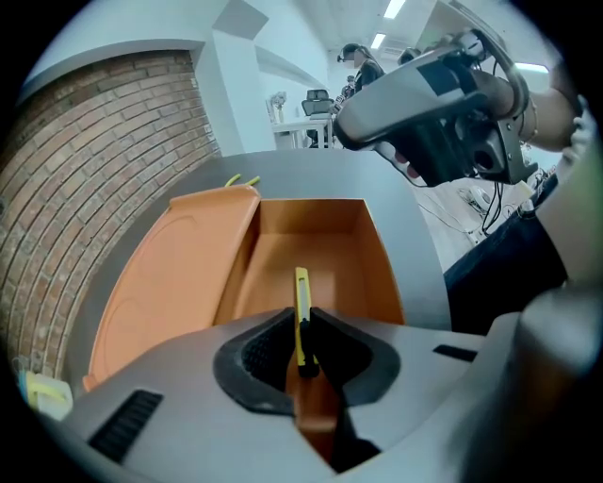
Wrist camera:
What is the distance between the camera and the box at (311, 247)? 6.8 inches
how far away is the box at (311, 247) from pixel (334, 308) 3.0 inches
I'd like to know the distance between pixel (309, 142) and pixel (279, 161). 109.2 inches
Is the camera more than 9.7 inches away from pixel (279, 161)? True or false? true
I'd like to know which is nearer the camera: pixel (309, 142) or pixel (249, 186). pixel (249, 186)
